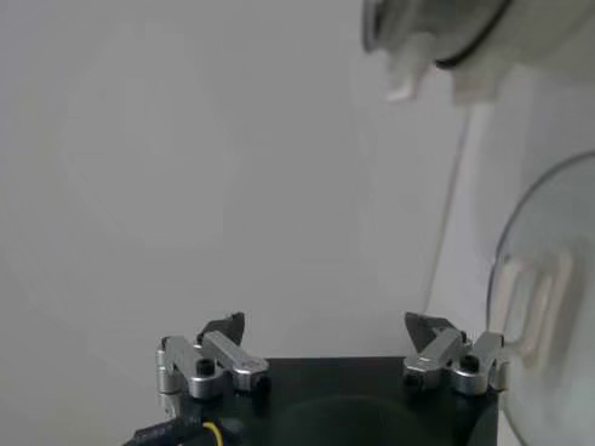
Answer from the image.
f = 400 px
1. From where this photo was taken, how far away is the spot at (578, 28)? [cm] Leave out the unit.
25.7
2. Which of the spot at (282, 142) and the spot at (143, 417) is at the front, depth-wise?
spot at (282, 142)
3. Taking 140 cm as the threshold, is the spot at (44, 139) beyond it from the camera?
No
4. What's the depth of the spot at (481, 179) in this frame? [cm] Leave out the unit.
56.5
